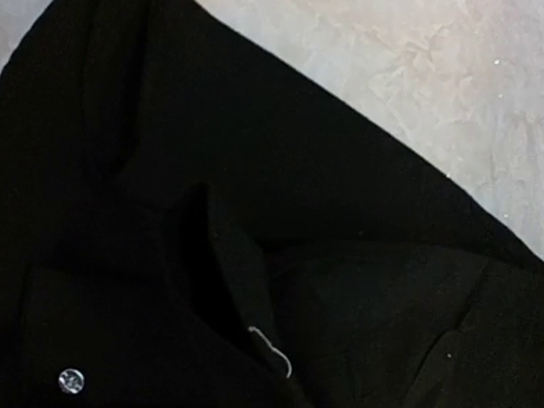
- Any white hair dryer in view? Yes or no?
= no
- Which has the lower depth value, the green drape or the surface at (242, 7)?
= no green drape in this image
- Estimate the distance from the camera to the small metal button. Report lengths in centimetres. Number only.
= 18.4
